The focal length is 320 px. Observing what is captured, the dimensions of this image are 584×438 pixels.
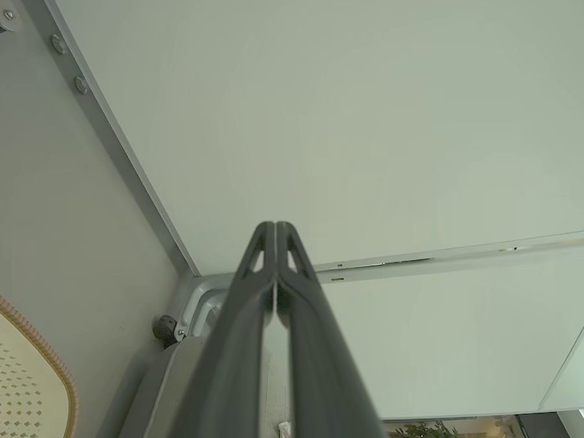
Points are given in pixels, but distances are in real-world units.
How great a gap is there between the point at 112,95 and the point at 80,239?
0.936 feet

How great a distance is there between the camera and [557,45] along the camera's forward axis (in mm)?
520

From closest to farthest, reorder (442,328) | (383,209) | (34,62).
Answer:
(34,62)
(383,209)
(442,328)

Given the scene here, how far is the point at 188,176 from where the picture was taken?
2.295 ft

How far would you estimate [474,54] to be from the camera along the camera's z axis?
53.7 cm

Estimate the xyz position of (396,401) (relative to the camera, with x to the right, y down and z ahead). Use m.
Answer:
(0.410, 0.723, 1.289)

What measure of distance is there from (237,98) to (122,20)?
232 mm

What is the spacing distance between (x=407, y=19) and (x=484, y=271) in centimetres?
63.7

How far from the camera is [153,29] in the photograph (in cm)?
51.6

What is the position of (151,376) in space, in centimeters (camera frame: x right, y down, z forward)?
(-28.8, 32.6, 63.5)

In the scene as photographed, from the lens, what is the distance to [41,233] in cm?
49.4

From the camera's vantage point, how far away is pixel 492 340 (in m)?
1.018

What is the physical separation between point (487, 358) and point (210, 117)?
1.125 metres

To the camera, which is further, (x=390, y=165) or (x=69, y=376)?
(x=390, y=165)

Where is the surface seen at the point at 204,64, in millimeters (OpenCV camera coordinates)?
(-155, -275, 552)

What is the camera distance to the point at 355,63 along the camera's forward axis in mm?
553

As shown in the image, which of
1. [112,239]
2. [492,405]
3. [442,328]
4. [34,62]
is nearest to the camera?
[34,62]

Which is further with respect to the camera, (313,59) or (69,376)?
(313,59)

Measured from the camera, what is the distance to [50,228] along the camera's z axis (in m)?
0.512

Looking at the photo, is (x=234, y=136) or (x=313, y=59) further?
(x=234, y=136)

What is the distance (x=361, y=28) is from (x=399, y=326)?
2.690ft

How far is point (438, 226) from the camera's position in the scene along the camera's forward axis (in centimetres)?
77.1

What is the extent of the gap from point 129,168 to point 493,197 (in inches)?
32.78
